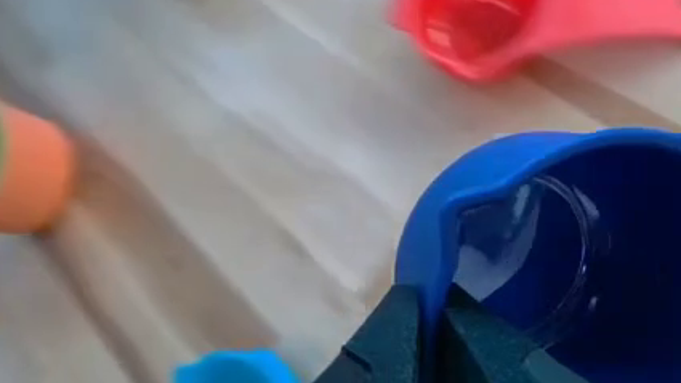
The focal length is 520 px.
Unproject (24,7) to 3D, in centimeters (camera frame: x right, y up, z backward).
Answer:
(-24.7, 14.4, -43.1)

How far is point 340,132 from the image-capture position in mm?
281

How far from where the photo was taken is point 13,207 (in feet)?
1.09

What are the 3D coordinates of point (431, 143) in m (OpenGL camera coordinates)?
(0.046, 0.024, -0.257)

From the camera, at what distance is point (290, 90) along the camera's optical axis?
301mm

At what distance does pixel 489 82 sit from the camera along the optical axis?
250 mm

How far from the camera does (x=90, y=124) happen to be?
1.211 ft

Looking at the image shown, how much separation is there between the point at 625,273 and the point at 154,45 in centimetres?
32.3

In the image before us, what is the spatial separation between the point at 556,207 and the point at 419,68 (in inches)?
5.90

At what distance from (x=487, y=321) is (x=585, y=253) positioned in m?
0.07

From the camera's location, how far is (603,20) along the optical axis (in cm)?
21.2

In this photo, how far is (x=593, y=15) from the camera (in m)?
0.21

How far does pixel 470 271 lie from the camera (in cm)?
13.6

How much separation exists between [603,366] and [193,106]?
0.904ft

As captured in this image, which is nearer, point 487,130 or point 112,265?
point 487,130

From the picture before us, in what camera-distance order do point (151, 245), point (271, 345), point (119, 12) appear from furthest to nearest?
point (119, 12), point (151, 245), point (271, 345)

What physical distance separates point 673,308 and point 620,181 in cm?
3.4

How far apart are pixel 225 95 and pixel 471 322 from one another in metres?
0.27

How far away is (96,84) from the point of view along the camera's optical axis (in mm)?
374

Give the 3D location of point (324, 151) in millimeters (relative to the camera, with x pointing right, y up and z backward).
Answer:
(-8, 21, -283)

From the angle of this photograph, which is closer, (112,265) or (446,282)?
(446,282)

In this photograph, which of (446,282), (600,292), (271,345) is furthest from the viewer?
(271,345)

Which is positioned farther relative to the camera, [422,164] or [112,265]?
[112,265]
